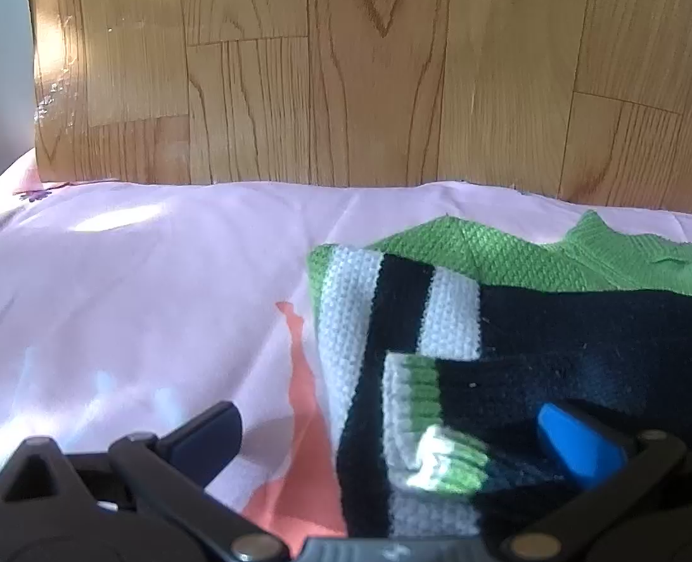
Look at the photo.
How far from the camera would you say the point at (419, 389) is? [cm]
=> 13.0 centimeters
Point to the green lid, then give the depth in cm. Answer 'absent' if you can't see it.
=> absent
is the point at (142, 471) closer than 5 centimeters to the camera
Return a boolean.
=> False
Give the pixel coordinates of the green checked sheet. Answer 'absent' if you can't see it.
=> absent
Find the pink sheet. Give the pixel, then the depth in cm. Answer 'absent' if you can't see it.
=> (99, 304), 20.7 centimeters
